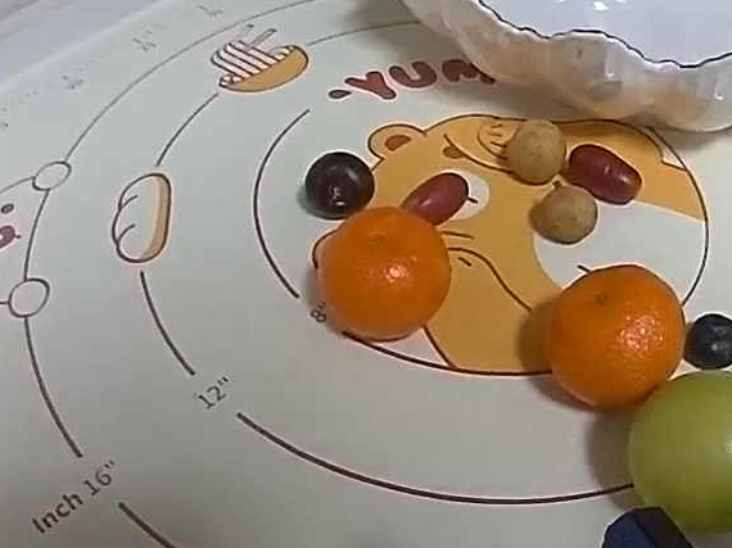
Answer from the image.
Q: If you flipped this picture across its horizontal axis, on which side of the green fruit at (x=703, y=438) would the smaller orange at (x=382, y=265) be: left or right?
[A] left
[B] right
A: [A]
Q: If the robot grabbed the green fruit at (x=703, y=438) when it meant to grab the smaller orange at (x=382, y=265), did it err to the right or left?
[A] right
[B] left
A: [A]
Q: If detections are sorted by top-left-origin y in ascending order, which comes first, the smaller orange at (x=382, y=265) or the green fruit at (x=703, y=438)?
[A] the green fruit
[B] the smaller orange
A: [B]
